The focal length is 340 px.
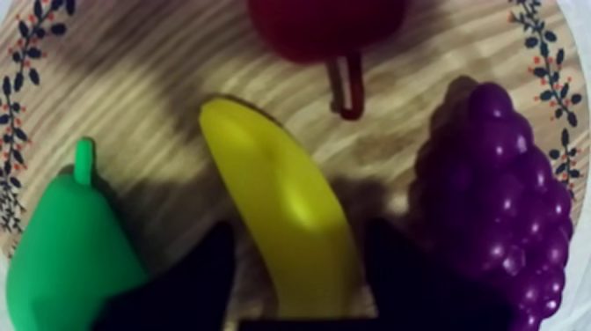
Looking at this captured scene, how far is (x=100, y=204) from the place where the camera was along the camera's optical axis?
0.382 ft

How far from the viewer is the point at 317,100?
12.3cm

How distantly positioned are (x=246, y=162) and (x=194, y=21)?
5.5 centimetres

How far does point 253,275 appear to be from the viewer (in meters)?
0.15

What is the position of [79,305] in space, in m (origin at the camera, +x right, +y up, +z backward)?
(-0.070, -0.045, -0.088)

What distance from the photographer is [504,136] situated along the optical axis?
0.330 ft

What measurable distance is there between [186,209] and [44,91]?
8.0 centimetres

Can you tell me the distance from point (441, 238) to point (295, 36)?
0.282ft

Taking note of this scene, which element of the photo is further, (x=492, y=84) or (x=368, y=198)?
(x=368, y=198)

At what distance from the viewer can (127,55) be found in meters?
0.11

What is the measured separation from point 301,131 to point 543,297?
0.12 metres

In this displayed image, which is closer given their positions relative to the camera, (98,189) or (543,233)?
(543,233)

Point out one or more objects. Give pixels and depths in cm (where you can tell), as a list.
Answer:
- grapes (501, 194): 9.8 cm
- small red fruit (325, 27)
- banana (281, 202): 9.8 cm

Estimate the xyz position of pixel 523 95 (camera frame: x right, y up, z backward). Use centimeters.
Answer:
(10.0, 3.2, -12.2)

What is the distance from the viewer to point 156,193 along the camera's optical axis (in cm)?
13.1

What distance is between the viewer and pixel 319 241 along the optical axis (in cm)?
9.9

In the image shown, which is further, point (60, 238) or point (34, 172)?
point (34, 172)

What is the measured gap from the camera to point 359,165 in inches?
5.23
